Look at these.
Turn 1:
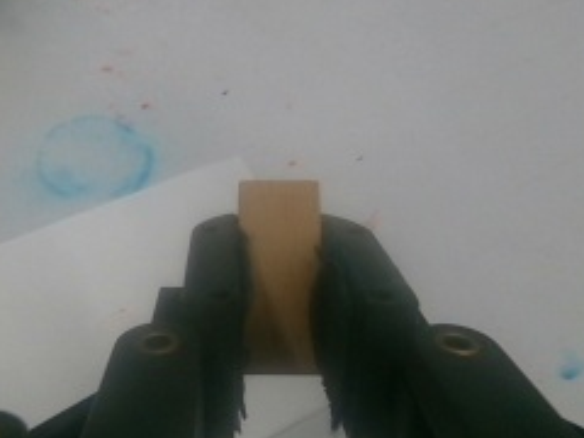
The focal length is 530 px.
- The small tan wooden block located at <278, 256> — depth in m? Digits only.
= 0.099
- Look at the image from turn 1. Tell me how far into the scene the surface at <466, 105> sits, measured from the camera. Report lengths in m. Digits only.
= 0.282
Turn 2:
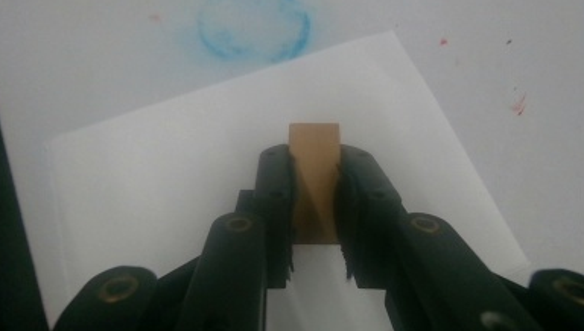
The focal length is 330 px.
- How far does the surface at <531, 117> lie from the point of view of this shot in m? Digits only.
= 0.142
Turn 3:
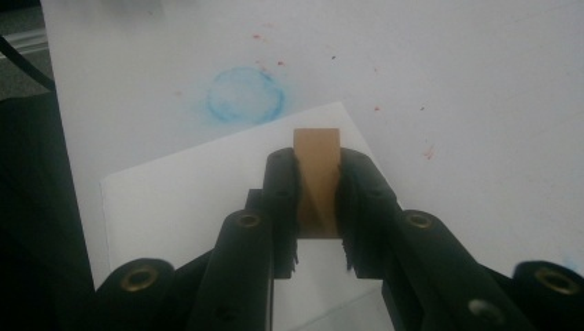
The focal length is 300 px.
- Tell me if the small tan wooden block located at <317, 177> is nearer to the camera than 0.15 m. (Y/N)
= Y
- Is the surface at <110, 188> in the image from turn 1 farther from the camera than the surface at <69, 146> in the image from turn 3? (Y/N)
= Y
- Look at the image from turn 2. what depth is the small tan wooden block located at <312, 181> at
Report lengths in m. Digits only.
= 0.097
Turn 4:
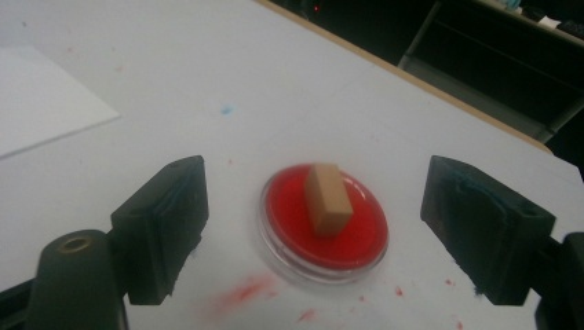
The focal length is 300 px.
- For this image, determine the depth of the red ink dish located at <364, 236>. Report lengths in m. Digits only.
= 0.171
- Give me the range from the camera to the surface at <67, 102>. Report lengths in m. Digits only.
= 0.199
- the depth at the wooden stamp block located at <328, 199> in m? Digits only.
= 0.154
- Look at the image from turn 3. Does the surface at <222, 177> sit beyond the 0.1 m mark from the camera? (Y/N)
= Y
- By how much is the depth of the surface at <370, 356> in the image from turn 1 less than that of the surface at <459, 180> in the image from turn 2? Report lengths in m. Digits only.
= 0.051
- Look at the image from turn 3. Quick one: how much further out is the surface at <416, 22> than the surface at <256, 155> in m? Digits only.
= 0.061
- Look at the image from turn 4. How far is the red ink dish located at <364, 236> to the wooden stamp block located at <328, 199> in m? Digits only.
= 0.036
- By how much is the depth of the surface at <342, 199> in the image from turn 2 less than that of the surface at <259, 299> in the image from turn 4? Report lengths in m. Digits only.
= 0.055
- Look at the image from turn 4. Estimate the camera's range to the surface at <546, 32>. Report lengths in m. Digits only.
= 1.146
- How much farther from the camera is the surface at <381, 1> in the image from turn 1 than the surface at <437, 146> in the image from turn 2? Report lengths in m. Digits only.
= 0.181
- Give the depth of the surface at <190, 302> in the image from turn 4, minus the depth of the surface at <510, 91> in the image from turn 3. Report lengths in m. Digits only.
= -0.082
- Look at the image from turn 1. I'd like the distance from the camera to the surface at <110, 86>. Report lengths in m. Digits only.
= 0.240
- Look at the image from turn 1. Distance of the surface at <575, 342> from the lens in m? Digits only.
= 0.221
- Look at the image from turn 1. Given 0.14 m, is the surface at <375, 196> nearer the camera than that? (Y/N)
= N
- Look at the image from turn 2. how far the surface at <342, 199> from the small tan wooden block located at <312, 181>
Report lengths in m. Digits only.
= 0.012
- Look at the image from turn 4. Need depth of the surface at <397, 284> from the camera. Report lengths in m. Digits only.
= 0.172
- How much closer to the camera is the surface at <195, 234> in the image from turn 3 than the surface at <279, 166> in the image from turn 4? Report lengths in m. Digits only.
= 0.063
